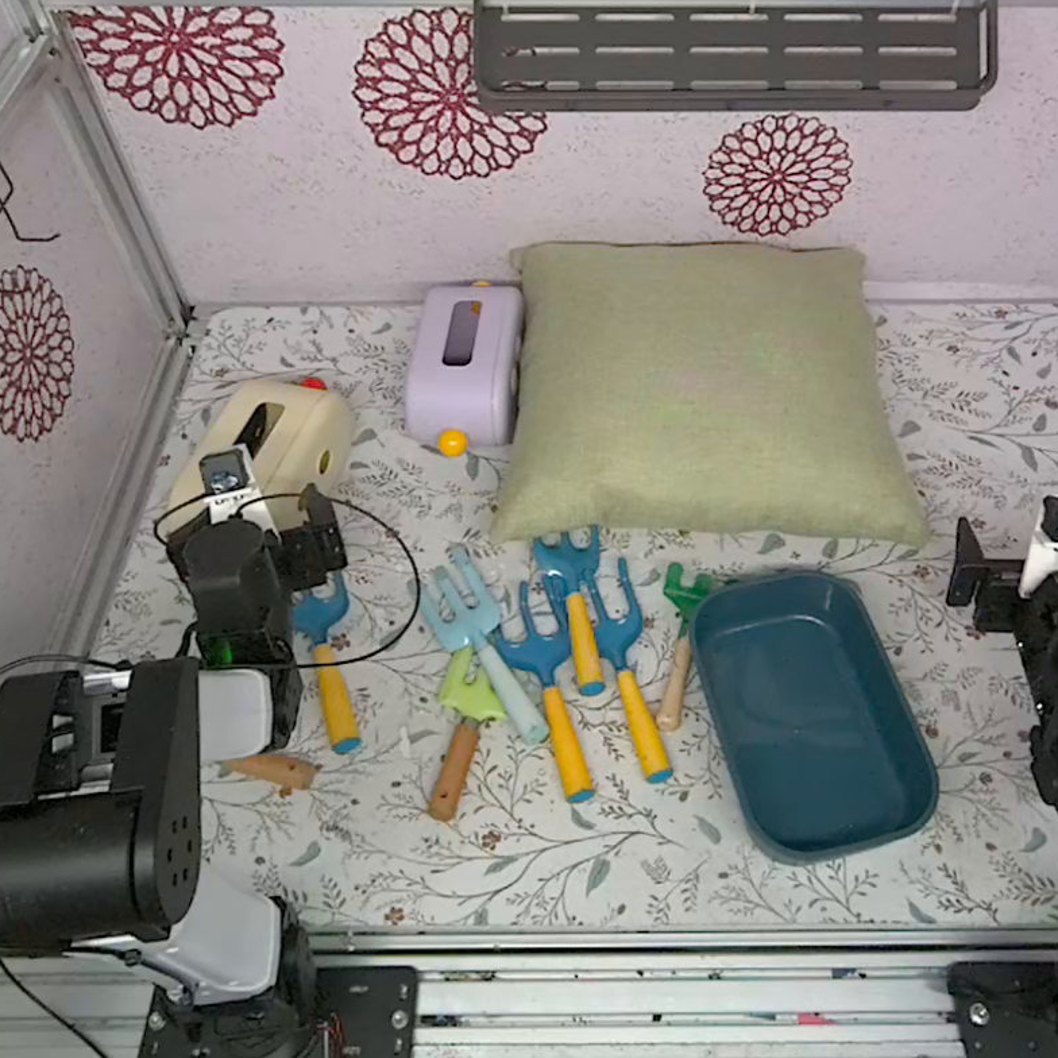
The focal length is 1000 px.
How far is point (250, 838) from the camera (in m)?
0.843
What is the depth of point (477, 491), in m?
1.071
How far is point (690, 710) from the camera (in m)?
0.912
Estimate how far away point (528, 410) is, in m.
1.043
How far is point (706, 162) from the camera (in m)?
1.144
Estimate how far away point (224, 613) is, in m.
0.716
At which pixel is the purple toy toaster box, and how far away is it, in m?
(463, 390), 1.048 m
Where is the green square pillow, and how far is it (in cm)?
(691, 386), 98.2 cm
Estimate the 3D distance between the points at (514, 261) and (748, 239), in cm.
28.5
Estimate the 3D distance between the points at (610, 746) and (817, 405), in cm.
37.5
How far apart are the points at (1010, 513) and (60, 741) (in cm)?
89.0
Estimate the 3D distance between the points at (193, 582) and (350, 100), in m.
0.574
